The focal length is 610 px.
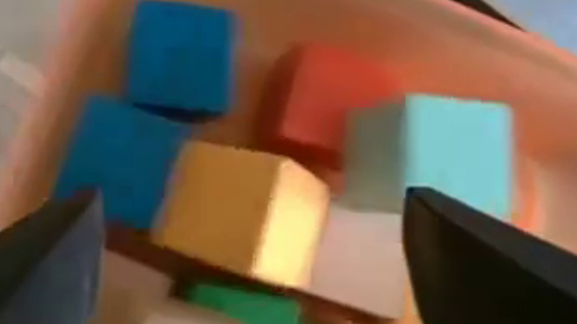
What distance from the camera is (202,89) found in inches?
6.78

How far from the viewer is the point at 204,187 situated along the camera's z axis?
0.158m

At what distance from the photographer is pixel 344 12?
174 mm

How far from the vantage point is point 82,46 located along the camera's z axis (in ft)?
0.455

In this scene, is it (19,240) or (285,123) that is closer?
(19,240)

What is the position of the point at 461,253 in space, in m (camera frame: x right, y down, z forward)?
(0.024, 0.013, 0.093)

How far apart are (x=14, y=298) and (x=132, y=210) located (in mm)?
97

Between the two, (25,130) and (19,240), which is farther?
(25,130)

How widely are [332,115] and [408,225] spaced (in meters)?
0.079

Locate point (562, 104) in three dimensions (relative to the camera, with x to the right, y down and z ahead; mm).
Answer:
(82, -18, 200)

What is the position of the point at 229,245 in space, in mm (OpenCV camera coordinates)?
(-15, 20, 150)

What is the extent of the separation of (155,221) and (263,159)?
34 millimetres

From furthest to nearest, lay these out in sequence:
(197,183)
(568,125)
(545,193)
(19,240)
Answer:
(545,193) → (568,125) → (197,183) → (19,240)

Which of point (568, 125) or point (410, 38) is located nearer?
point (410, 38)

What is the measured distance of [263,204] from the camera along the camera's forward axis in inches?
5.91

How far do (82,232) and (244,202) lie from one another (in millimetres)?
69

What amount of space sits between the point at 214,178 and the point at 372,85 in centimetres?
6.2

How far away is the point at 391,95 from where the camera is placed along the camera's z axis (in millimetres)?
193

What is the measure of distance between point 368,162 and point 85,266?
9.6cm

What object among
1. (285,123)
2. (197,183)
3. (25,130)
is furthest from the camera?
(285,123)

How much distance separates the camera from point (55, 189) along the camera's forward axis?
156mm

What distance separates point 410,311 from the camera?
0.674ft

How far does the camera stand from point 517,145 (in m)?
0.246
